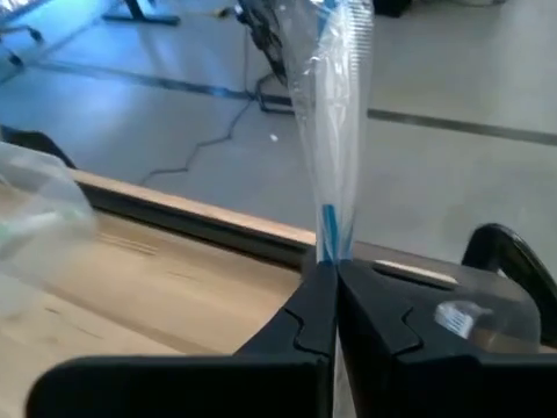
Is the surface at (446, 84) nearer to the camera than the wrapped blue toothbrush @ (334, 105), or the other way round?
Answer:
wrapped blue toothbrush @ (334, 105)
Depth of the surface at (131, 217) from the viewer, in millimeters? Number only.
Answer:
404
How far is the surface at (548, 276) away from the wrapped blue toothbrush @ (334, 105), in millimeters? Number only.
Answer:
236
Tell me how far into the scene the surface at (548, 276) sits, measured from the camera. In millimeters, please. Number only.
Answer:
239
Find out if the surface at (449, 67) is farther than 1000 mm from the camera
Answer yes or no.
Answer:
Yes.
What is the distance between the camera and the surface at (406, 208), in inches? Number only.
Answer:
56.1
